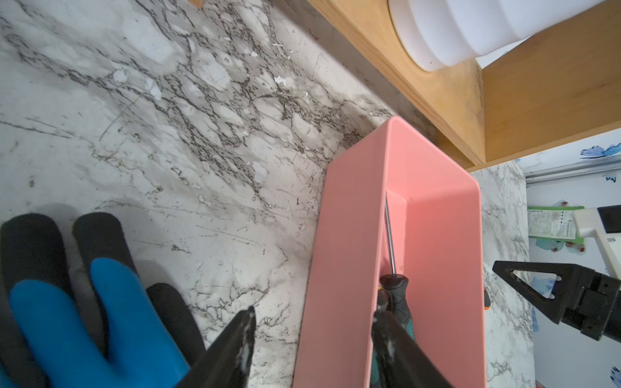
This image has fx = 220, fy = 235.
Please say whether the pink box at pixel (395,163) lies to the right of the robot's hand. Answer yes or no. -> yes
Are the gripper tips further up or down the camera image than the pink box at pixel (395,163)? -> down
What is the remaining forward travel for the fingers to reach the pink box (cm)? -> 15.0
